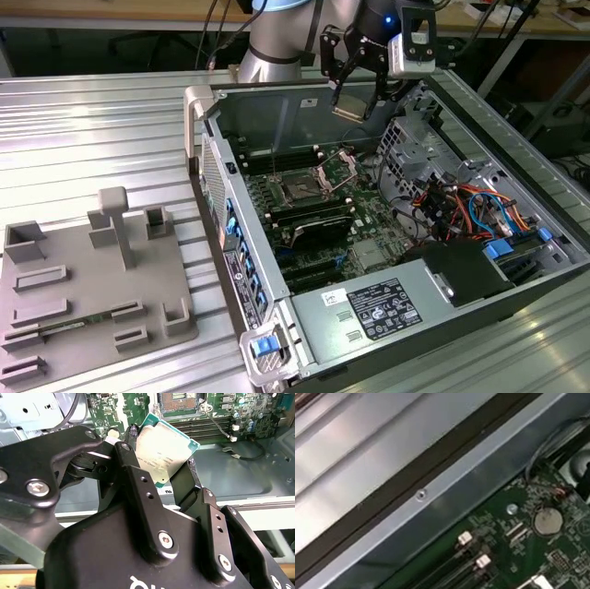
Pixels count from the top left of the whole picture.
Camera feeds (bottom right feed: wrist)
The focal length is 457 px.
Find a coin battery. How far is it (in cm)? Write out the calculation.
Pixel: (547, 522)
Edges: (534, 522), (563, 522)
Size in pixels = 563 − 534 = 29 px
True size ≈ 2.0 cm
Distance = focal length × true size / size in pixels = 457 × 2.0 / 29 = 31.5 cm
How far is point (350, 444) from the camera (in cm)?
37.3
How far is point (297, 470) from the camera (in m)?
0.37
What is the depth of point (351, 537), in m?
0.19
